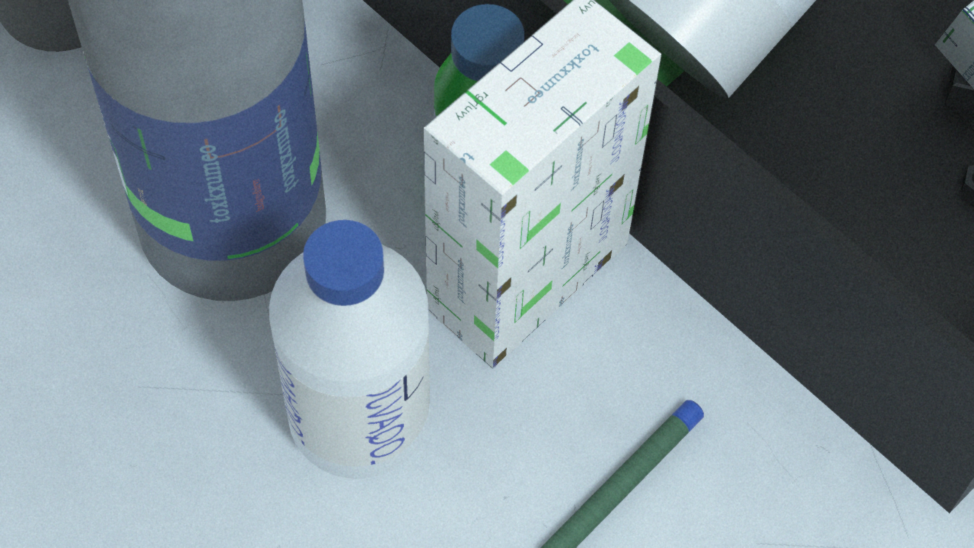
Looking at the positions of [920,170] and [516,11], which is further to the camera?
[920,170]

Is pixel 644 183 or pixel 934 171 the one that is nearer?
pixel 644 183

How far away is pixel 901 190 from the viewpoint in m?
0.911

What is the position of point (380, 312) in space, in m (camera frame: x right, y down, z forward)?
(-0.041, 0.015, 0.739)

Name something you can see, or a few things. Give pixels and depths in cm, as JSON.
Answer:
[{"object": "bottle", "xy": [352, 352], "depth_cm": 74.3}]

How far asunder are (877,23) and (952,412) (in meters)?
0.250

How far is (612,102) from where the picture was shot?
750mm

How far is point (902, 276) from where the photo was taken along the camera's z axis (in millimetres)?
890

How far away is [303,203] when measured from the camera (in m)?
0.844

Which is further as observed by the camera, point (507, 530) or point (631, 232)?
point (631, 232)

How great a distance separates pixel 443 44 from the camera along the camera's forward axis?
920 mm

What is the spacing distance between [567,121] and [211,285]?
211mm

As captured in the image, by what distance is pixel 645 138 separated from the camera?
2.666ft

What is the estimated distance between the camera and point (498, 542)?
0.831 meters

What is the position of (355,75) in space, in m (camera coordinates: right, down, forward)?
(-0.064, -0.096, 0.938)

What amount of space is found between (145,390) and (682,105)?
27.1 centimetres

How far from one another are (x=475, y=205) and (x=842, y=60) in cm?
27.4

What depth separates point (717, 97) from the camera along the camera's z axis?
933 mm
